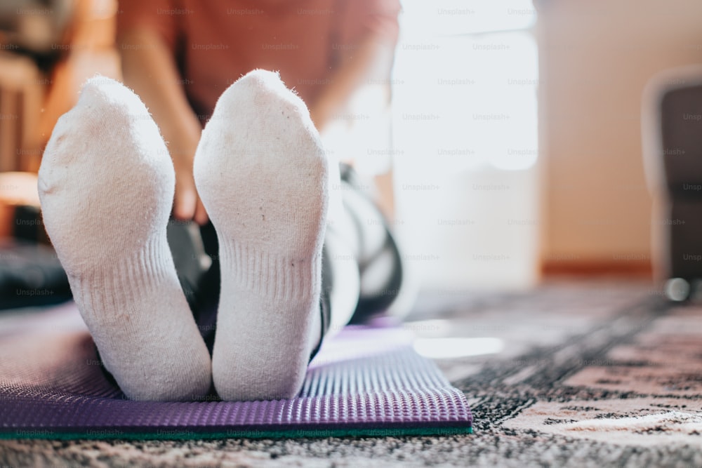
From the image, the width of the white sock near 265,236 is estimated at 8 centimetres.
The physical length of the white sock near 265,236 comes to roughly 24 centimetres.
